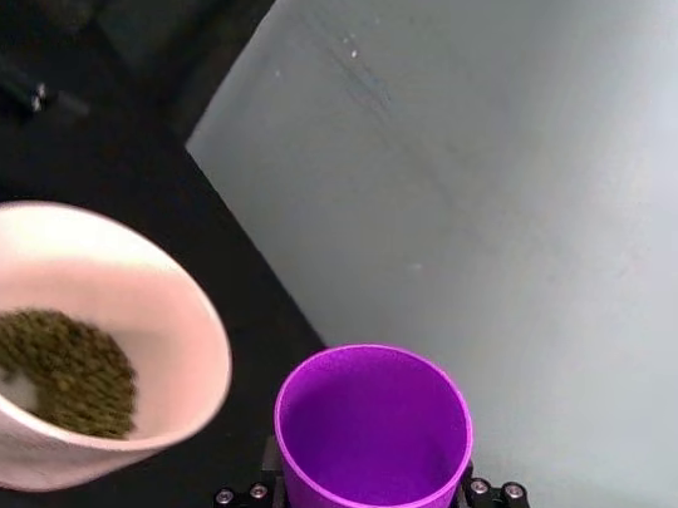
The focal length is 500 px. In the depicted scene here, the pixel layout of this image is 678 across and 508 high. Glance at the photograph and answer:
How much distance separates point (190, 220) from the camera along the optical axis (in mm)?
473

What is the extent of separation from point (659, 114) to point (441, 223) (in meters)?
0.30

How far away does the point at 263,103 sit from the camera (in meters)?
0.87

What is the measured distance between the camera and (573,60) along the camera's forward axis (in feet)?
2.16

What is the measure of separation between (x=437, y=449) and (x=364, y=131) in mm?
689

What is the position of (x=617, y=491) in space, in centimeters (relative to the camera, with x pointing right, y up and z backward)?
(37.3, -31.9, -65.4)

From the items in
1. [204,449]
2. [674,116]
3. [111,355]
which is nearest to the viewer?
[111,355]

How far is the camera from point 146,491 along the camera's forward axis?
26.3 centimetres

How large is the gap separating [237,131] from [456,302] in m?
0.49

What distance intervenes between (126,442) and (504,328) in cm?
61.4

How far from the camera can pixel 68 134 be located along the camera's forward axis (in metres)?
0.43

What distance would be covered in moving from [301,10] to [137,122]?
0.43 meters

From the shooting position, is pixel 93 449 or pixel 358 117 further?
pixel 358 117

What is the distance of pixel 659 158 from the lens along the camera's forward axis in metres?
0.62

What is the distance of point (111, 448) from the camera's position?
181 mm

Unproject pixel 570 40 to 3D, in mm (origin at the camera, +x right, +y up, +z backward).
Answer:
(304, 280, -660)

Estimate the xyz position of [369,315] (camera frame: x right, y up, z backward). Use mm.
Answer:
(50, -100, -802)

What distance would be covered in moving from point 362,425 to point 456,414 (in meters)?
0.03

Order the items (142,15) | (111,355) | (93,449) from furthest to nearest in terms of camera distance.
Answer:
(142,15), (111,355), (93,449)

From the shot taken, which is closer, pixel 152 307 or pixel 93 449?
pixel 93 449

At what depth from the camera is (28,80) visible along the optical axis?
25.5cm

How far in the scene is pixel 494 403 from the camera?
72.1 centimetres

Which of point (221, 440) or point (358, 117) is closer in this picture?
point (221, 440)
